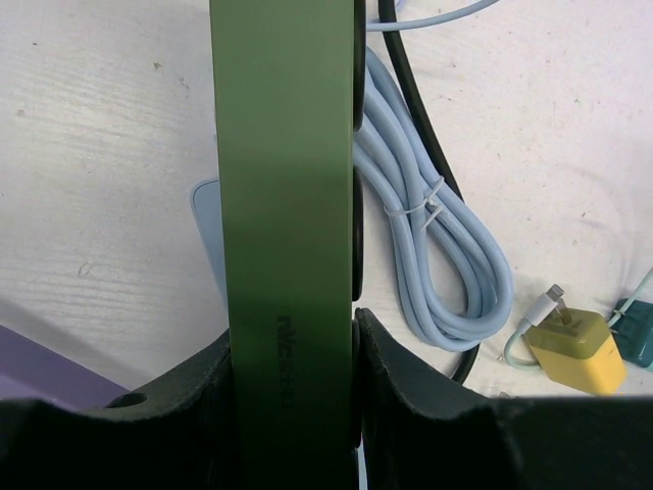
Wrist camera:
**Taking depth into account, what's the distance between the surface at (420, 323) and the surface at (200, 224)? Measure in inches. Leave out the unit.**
4.8

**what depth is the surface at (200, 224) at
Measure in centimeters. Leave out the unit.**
15.6

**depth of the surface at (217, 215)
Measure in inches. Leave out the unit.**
6.1

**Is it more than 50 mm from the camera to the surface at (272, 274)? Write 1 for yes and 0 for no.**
1

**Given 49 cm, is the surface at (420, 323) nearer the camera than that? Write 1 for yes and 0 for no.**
1

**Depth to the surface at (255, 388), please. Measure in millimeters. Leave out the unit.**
89

